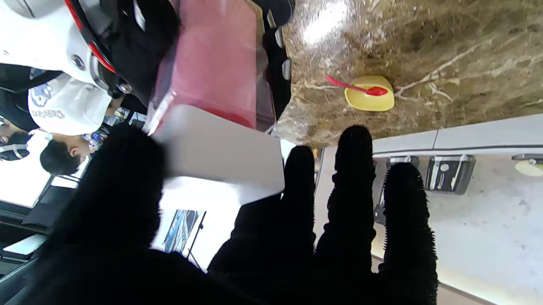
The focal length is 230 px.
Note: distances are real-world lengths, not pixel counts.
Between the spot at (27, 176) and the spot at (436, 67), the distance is 460.5 centimetres.
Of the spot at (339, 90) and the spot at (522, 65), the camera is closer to the spot at (522, 65).
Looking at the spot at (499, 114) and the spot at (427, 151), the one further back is the spot at (427, 151).
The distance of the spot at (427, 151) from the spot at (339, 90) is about 35.9 centimetres.
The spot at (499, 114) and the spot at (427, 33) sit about 26.4 centimetres from each other.
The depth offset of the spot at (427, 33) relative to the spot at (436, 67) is -5.4 centimetres.
